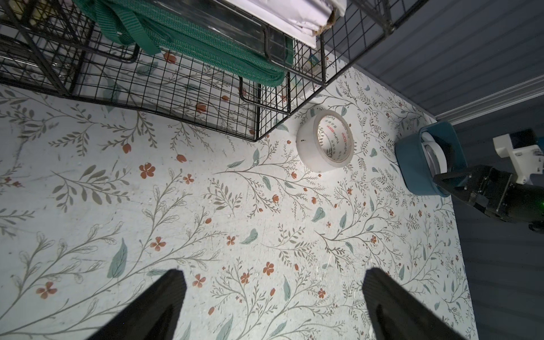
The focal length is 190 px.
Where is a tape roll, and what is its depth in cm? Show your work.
Location: (323, 135)
Edges: (297, 150), (351, 133)
Size in pixels = √((351 - 297)² + (150 - 133)²) = 57 px
Actual size ≈ 10.5 cm
Depth = focal length × actual size / size in pixels = 190 × 10.5 / 57 = 35.0 cm
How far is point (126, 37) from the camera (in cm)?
14.7
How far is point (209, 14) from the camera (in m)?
0.160
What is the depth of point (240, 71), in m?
0.191
